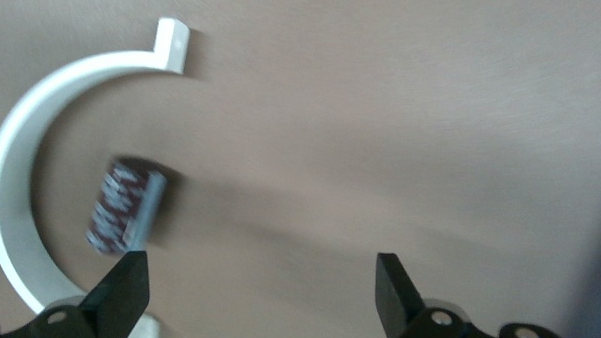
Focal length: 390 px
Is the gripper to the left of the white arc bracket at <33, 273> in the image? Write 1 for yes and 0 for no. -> 0
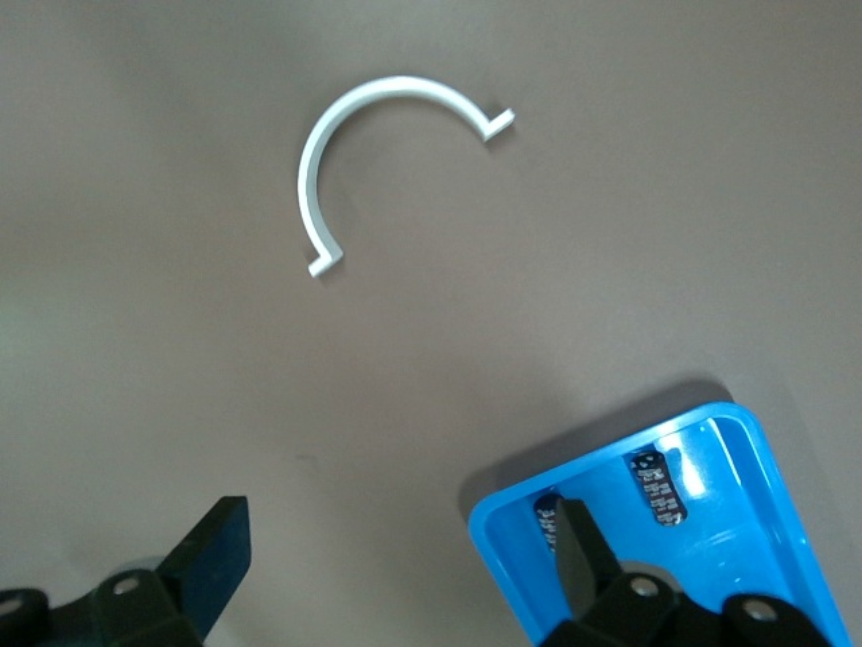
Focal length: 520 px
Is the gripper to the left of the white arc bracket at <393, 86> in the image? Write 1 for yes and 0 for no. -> 0
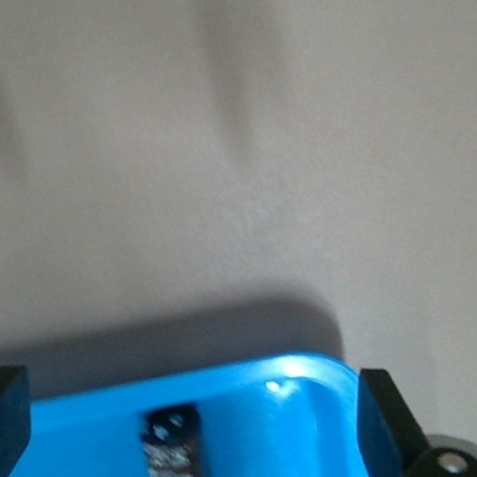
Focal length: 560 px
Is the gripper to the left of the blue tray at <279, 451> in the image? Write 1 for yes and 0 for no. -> 1
